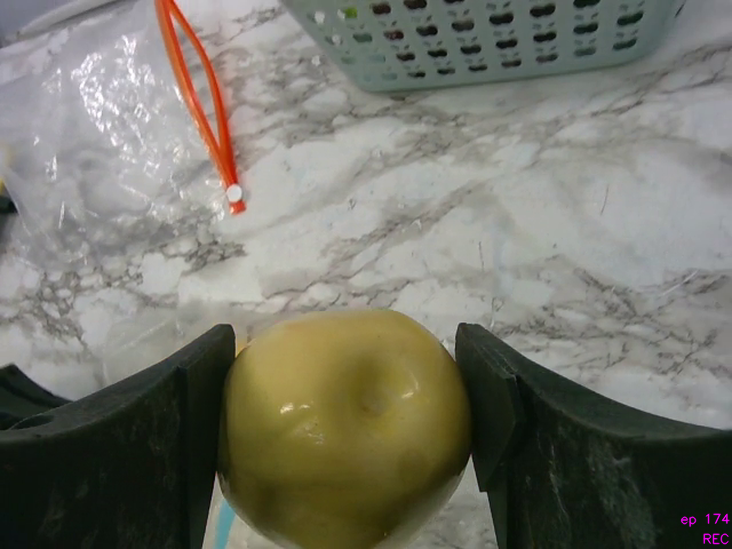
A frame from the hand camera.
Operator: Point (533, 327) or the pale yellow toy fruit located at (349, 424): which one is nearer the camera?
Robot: The pale yellow toy fruit located at (349, 424).
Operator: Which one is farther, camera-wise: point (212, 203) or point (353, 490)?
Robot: Point (212, 203).
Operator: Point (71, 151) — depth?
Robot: 0.527m.
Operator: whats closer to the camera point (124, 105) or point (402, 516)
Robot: Point (402, 516).
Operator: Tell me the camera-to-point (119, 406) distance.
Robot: 0.080m.
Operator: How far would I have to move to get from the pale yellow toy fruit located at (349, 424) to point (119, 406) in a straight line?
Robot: 0.048m.
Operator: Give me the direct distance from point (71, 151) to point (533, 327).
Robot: 0.547m.
